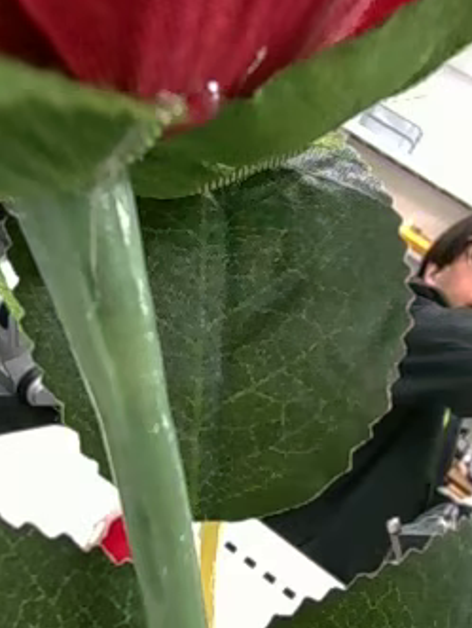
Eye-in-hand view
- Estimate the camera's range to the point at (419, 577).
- Roughly 4.0 inches.
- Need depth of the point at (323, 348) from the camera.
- Roughly 3.9 inches.
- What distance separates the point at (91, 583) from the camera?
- About 3.4 inches from the camera.
